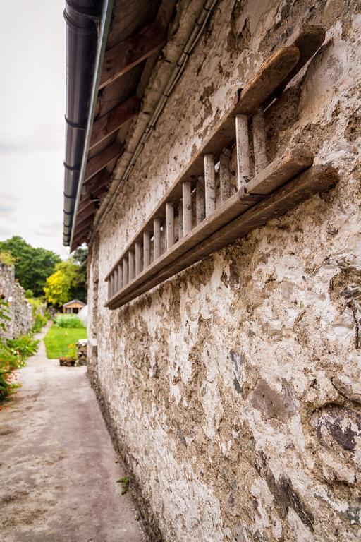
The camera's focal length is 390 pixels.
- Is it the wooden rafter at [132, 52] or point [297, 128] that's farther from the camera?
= wooden rafter at [132, 52]
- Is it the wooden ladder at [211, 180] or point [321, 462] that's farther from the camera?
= wooden ladder at [211, 180]
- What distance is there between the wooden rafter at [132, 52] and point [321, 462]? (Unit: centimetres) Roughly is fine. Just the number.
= 218
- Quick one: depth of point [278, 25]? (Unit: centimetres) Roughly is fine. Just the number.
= 139
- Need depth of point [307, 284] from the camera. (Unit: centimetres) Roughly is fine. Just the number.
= 120
